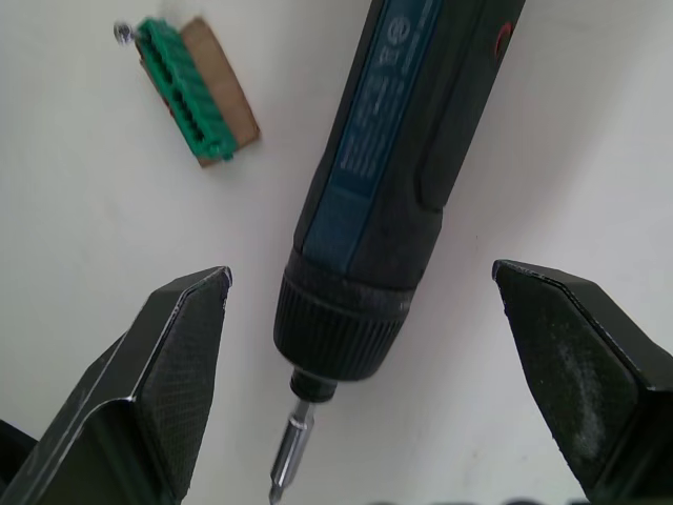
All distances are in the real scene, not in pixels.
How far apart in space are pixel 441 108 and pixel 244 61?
8.4 centimetres

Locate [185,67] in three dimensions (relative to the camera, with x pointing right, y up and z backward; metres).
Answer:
(-0.051, 0.060, -0.136)

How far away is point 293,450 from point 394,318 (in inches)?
2.35

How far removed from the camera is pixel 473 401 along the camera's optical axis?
0.442 ft

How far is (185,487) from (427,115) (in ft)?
0.295

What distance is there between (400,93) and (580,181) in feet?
0.213

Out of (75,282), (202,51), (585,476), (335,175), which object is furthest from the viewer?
(75,282)

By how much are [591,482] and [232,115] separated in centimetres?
13.9

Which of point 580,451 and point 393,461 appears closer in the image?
point 580,451

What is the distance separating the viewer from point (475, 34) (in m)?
0.093

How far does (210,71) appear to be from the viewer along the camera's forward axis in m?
0.142

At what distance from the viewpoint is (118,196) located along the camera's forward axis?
17.3 cm

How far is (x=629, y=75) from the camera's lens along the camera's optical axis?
112 millimetres

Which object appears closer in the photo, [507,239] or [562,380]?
[562,380]

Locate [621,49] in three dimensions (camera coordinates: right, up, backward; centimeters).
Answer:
(7.8, 5.5, -11.1)

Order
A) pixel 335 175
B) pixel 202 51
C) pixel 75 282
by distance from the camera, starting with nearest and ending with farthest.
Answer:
pixel 335 175, pixel 202 51, pixel 75 282

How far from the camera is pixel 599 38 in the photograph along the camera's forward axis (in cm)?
11.2

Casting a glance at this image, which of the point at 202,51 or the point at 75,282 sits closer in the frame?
the point at 202,51

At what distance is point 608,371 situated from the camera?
63 millimetres

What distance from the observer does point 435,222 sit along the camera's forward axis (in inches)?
4.34

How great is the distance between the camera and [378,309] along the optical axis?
0.111 metres

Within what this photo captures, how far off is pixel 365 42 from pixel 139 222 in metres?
0.123

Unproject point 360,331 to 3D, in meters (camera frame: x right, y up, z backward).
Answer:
(0.006, -0.023, -0.112)
